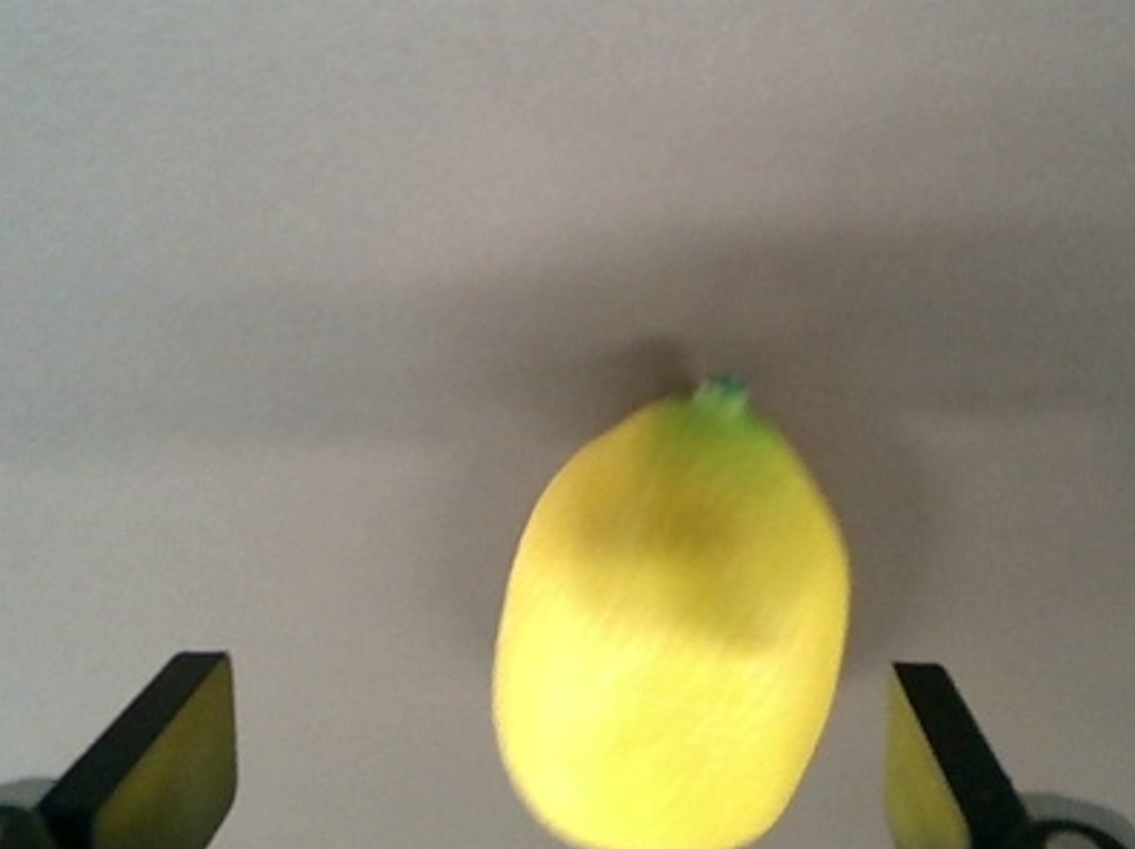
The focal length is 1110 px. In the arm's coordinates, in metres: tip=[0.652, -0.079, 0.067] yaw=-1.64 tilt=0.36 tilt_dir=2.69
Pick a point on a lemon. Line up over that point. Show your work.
Lemon: pixel (676, 636)
Going straight down, the gripper lands at: (587, 617)
Error right in the image ≈ 0.015 m
Error up in the image ≈ 0.001 m
Image right, in the arm's axes = (cos(yaw), sin(yaw)) = (cos(-1.64), sin(-1.64)) = (-0.069, -0.998)
Image up, in the arm's axes = (-sin(yaw), cos(yaw)) = (0.998, -0.069)
Move = error right × image right + error up × image up = 0.015 × (-0.069, -0.998) + 0.001 × (0.998, -0.069) = (0.000, -0.015) m
Goal = tip + move = (0.652, -0.079) + (0.000, -0.015) = (0.652, -0.094) m
Distance to move = √(0.000² + (-0.015)²) = 0.015 m
Lined up before the move (within 0.02 m)? 0.015 < 0.02, so yes
